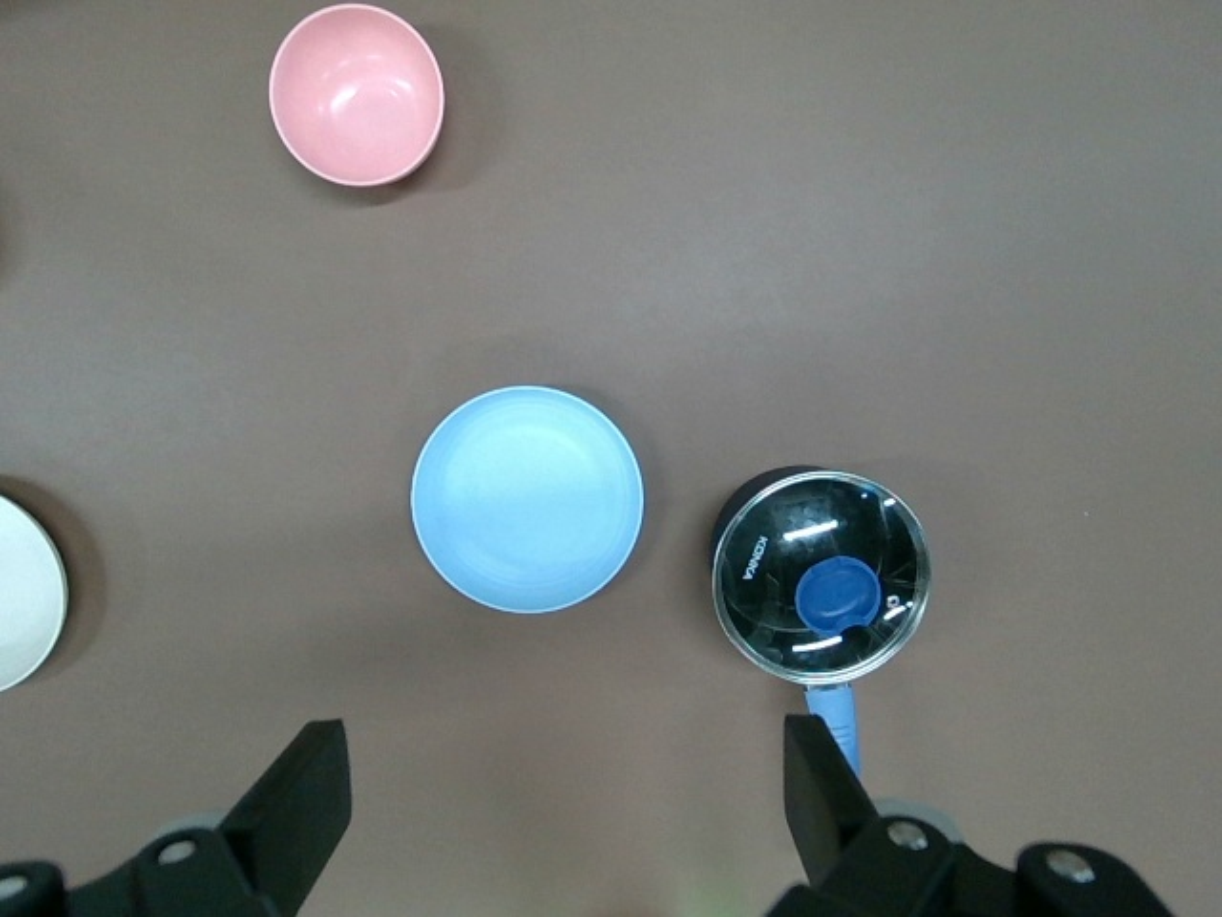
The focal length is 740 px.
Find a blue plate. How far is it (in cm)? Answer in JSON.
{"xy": [527, 491], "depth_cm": 65.7}
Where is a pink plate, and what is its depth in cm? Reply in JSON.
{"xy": [358, 96], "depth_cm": 61.2}
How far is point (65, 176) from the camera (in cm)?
63.2
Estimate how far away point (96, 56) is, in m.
0.620
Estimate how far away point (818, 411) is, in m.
0.647
